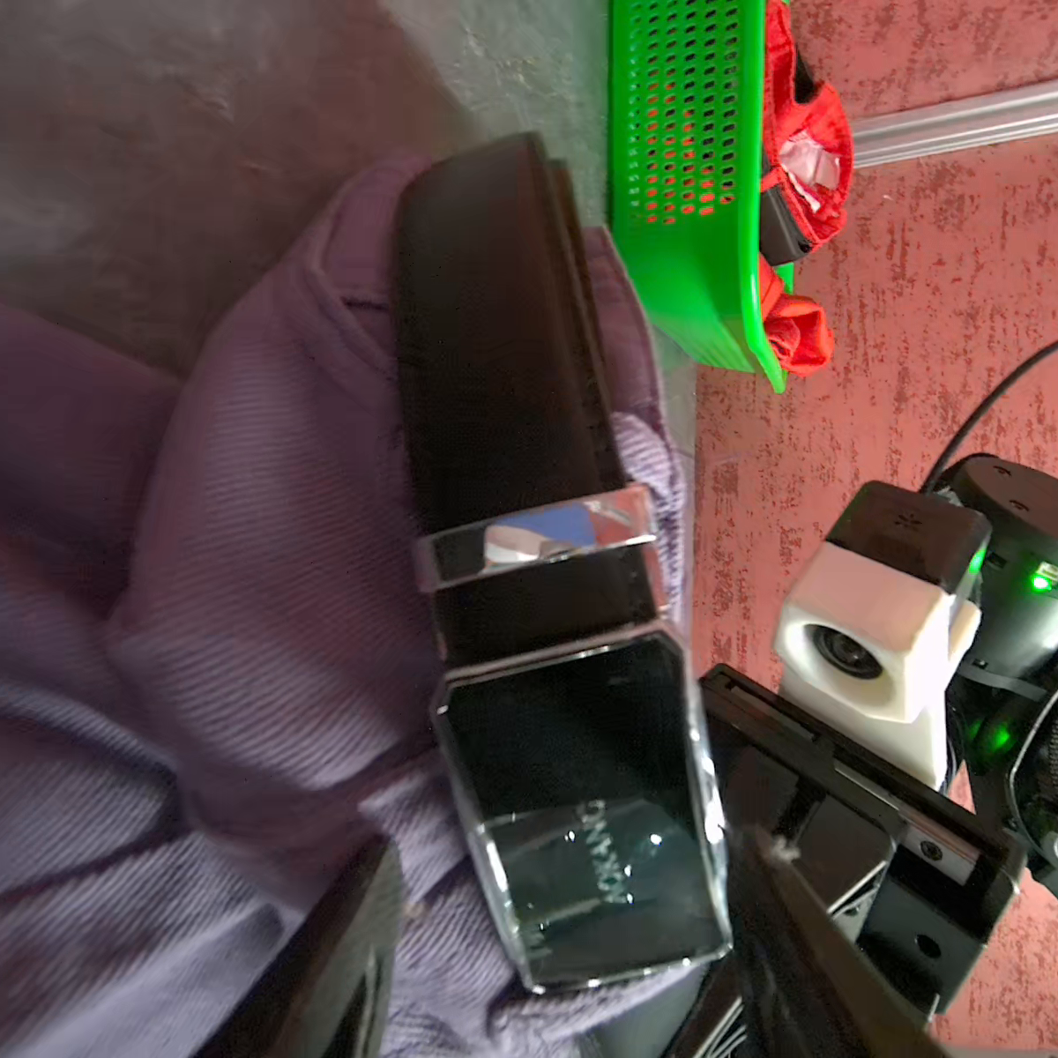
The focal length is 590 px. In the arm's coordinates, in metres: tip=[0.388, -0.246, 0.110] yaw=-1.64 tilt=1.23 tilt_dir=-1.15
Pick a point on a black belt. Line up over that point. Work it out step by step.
Black belt: at (569, 707)
Spot straight below the gripper: (547, 855)
Gap right in the picture ≈ -0.003 m
Gap up in the picture ≈ 0.023 m
Picture right, in the arm's axes = (cos(yaw), sin(yaw)) = (cos(-1.64), sin(-1.64)) = (-0.069, -0.998)
Picture up, in the arm's axes = (-sin(yaw), cos(yaw)) = (0.998, -0.069)
Move = gap right × picture right + gap up × picture up = -0.003 × (-0.069, -0.998) + 0.023 × (0.998, -0.069) = (0.023, 0.001) m
New position = tip + move = (0.388, -0.246) + (0.023, 0.001) = (0.411, -0.245) m
Length of the move = √(0.023² + 0.001²) = 0.023 m
Already lined up (within 0.02 m)? 0.023 ≥ 0.02, so no
